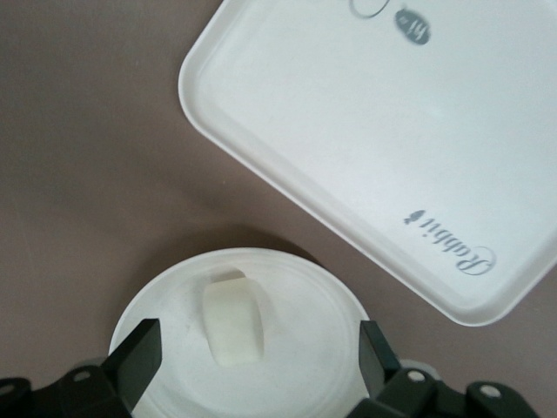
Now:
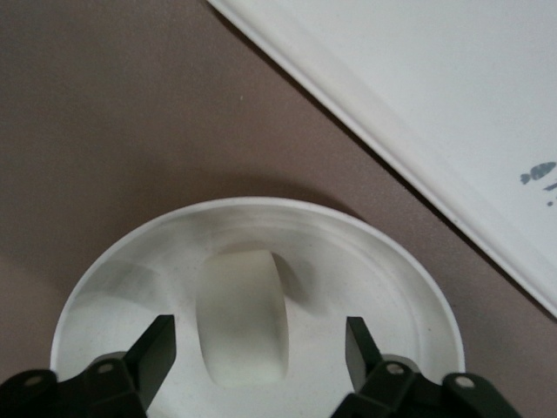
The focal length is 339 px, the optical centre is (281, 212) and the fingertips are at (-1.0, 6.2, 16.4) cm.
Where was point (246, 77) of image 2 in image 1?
[226, 170]
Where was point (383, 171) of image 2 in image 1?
[317, 223]
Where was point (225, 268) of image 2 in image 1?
[220, 292]
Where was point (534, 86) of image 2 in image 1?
[405, 166]
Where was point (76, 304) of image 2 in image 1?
[124, 324]
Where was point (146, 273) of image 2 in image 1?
[166, 298]
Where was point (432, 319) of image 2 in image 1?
[356, 314]
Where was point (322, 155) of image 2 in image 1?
[278, 214]
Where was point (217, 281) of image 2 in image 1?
[215, 300]
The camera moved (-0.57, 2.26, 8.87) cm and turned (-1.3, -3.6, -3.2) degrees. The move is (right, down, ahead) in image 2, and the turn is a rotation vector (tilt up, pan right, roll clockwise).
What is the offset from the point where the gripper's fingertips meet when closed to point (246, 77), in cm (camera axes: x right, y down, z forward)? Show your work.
Same point in image 1: (226, 170)
Lens distortion: small
Corrected for the turn = (226, 170) rotated by (1.3, 3.6, 3.2) degrees = (250, 160)
Parallax in y = 160 - 77 = 83 px
Pixels from centre = 160 - 212 = -52 px
Depth = (focal length * move down - pixels from centre * move ahead) / parallax = (339 * 2.26 - (-52) * 8.87) / 83 = (766.14 - (-461.24)) / 83 = 1227.38 / 83 = 14.8 cm
Right of the camera = (x - centre x) * depth / focal length = (246 - 281) * 14.8 / 339 = -1.5 cm
Down from the camera = (y - centre y) * depth / focal length = (77 - 212) * 14.8 / 339 = -5.9 cm
Offset = (right, down, depth) - fingertips = (-1.5, -5.9, 14.8) - (-1.0, 6.2, 16.4) = (-0.5, -12.1, -1.6) cm
Between the fingers? no
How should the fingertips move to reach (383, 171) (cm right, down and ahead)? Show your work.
Same point in image 1: (317, 223)
Lens distortion: small
Corrected for the turn = (317, 223) rotated by (1.3, 3.6, 3.2) degrees = (338, 218)
Parallax in y = 218 - 171 = 47 px
Pixels from centre = 218 - 212 = 6 px
Depth = (focal length * move down - pixels from centre * move ahead) / parallax = (339 * 2.26 - 6 * 8.87) / 47 = (766.14 - 53.22) / 47 = 712.92 / 47 = 15.2 cm
Right of the camera = (x - centre x) * depth / focal length = (383 - 281) * 15.2 / 339 = 4.6 cm
Down from the camera = (y - centre y) * depth / focal length = (171 - 212) * 15.2 / 339 = -1.8 cm
Offset = (right, down, depth) - fingertips = (4.6, -1.8, 15.2) - (-1.0, 6.2, 16.4) = (5.6, -8.0, -1.2) cm
Between the fingers? no
